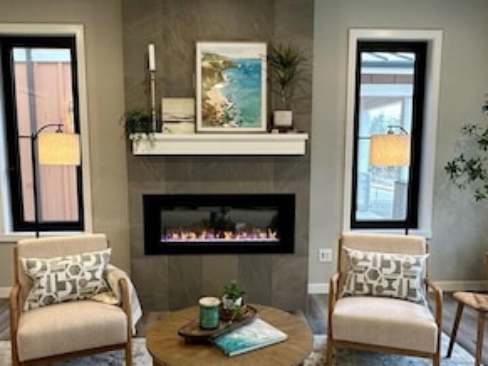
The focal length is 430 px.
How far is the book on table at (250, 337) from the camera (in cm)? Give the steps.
Edge pixels: (218, 347), (278, 328)
Real span ~ 31.6 cm
Span in pixels = sqrt((278 - 218)**2 + (347 - 328)**2) = 63 px
Distance from the camera = focal length * real span / span in pixels = 430 * 31.6 / 63 = 215.7 cm
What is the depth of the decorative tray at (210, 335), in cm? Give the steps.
Edge pixels: (178, 336), (256, 313)
Real span ~ 41.2 cm
Span in pixels = sqrt((256 - 178)**2 + (336 - 313)**2) = 81 px
Distance from the camera = focal length * real span / span in pixels = 430 * 41.2 / 81 = 218.7 cm
